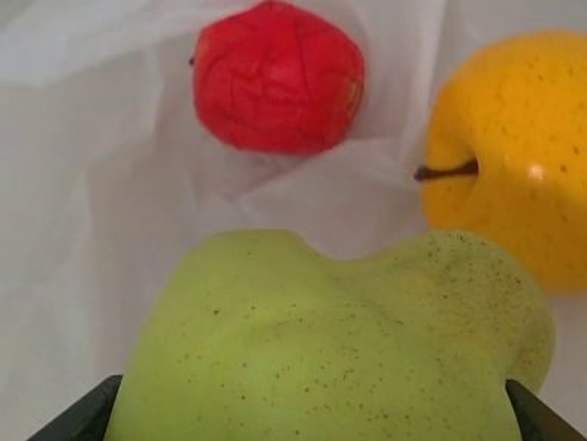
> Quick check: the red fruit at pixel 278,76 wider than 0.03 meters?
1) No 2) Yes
2) Yes
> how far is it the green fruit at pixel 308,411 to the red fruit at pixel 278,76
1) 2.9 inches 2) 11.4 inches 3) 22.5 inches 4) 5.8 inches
4) 5.8 inches
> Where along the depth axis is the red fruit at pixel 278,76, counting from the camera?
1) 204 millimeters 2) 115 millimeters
1) 204 millimeters
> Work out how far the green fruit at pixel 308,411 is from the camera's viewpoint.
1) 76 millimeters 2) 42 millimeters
1) 76 millimeters
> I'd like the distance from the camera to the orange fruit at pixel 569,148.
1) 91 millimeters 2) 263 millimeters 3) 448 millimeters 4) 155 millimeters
4) 155 millimeters
